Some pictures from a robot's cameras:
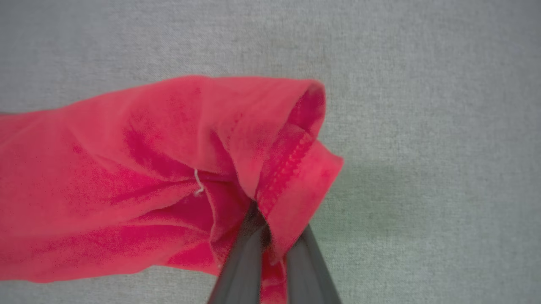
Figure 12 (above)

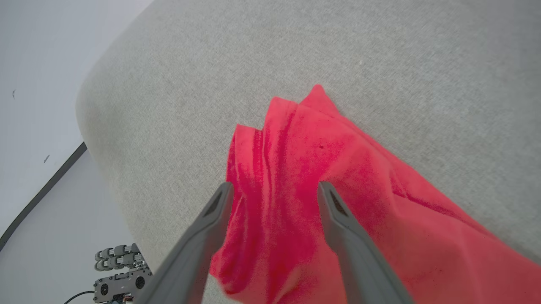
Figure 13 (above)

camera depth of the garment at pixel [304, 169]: 0.159 meters
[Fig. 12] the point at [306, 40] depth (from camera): 0.164 meters
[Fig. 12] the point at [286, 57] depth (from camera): 0.162 meters
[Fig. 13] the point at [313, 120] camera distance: 0.165 meters
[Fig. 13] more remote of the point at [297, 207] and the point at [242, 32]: the point at [242, 32]
